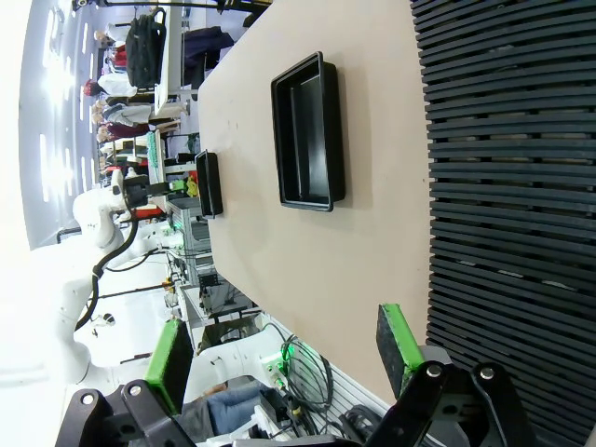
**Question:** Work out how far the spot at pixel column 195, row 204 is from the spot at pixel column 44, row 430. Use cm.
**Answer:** 278.8 centimeters

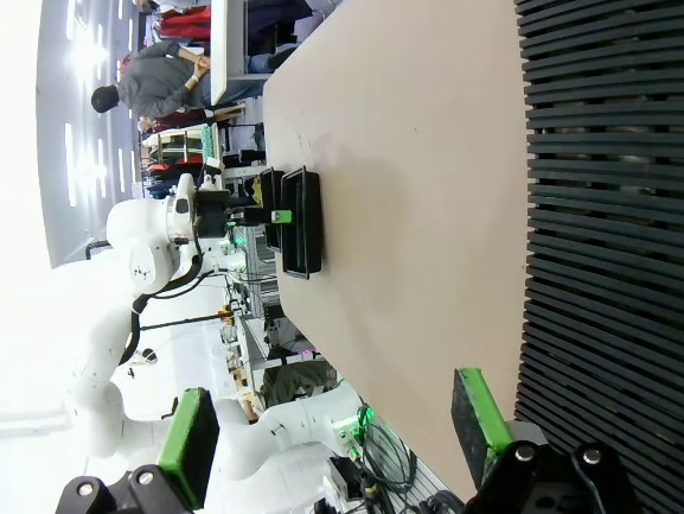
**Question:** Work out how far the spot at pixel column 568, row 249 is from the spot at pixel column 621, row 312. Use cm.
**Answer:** 5.3 centimeters

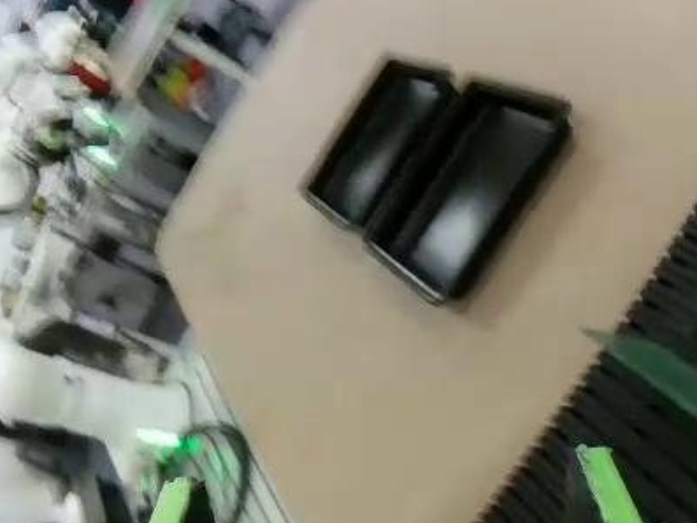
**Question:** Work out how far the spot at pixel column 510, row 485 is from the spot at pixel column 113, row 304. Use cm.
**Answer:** 305.3 centimeters

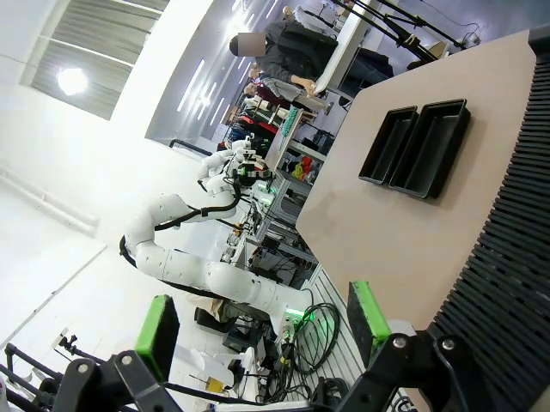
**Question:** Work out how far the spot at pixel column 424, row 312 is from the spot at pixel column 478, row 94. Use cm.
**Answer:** 37.8 centimeters

